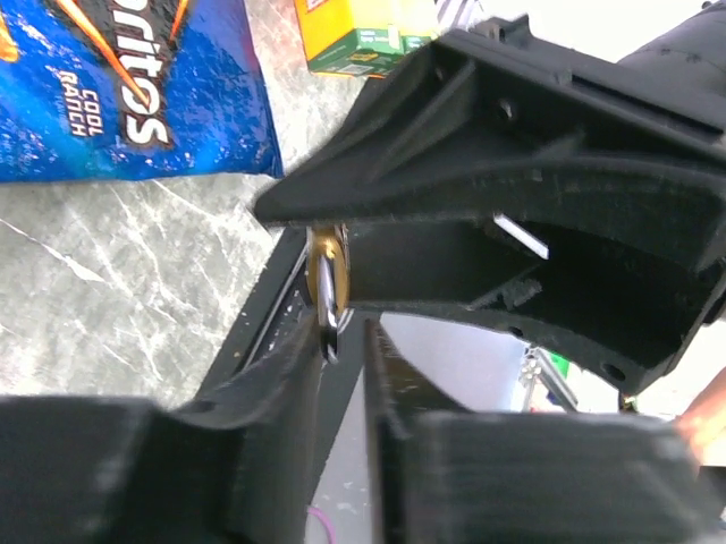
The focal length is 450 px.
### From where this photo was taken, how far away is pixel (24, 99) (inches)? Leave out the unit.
9.4

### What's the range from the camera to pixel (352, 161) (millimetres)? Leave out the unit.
134

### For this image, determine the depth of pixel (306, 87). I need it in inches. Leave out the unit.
16.9

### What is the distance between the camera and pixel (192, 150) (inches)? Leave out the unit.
12.2

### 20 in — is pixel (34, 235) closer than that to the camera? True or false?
true

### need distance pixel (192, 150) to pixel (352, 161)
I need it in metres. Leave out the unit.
0.217

